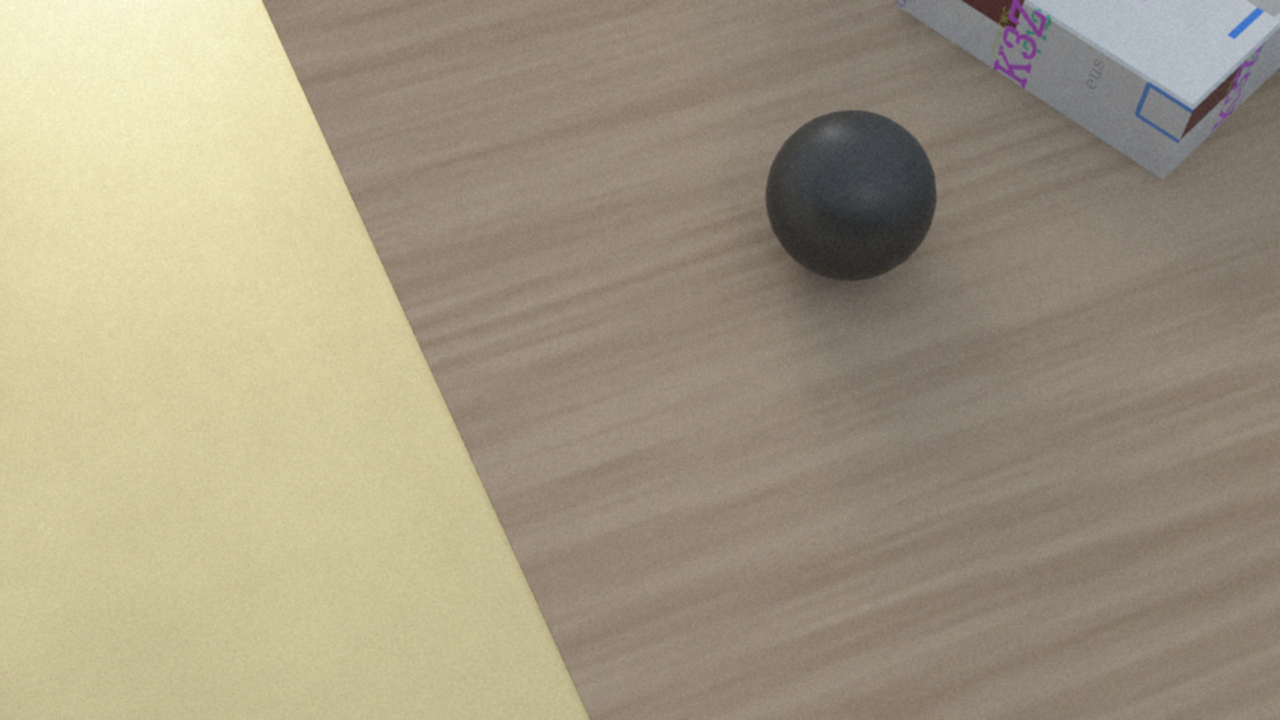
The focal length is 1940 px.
Along the viewing direction, how far away is the surface at (x=292, y=391)? Answer: It's 437 mm away.
From the camera, how far is the ball at pixel (x=851, y=195)? Answer: Roughly 433 mm.
Depth reading at the surface at (x=179, y=10)? Answer: Approximately 504 mm.
Check whether the distance from the camera to the surface at (x=769, y=358) is below 200 mm. Answer: nope
